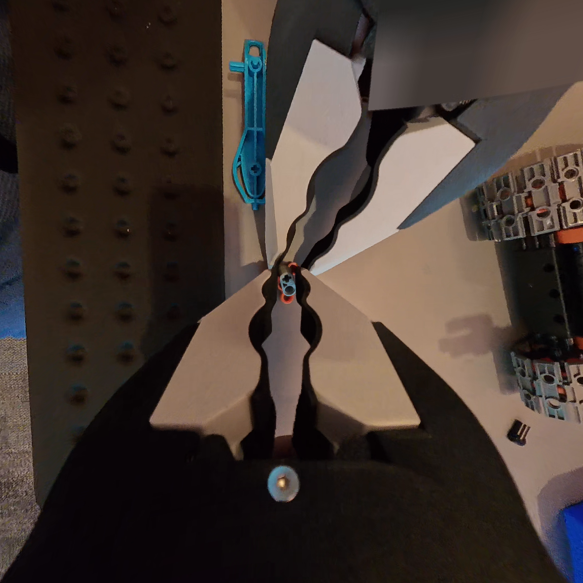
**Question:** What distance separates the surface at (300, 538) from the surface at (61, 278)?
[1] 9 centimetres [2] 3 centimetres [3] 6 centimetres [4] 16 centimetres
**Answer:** [4] 16 centimetres

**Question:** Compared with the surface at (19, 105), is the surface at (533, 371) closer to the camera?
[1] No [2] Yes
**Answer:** [1] No

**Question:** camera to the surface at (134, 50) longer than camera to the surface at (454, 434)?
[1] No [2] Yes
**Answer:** [2] Yes

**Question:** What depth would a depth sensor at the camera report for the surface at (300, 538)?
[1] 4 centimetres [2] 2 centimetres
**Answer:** [1] 4 centimetres

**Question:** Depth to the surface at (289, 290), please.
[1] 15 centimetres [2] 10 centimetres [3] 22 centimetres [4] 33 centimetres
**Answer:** [1] 15 centimetres

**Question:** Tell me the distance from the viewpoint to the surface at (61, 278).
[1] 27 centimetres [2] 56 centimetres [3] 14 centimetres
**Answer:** [3] 14 centimetres

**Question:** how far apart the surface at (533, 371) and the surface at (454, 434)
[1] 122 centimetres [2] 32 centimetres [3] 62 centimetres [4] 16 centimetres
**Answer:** [4] 16 centimetres

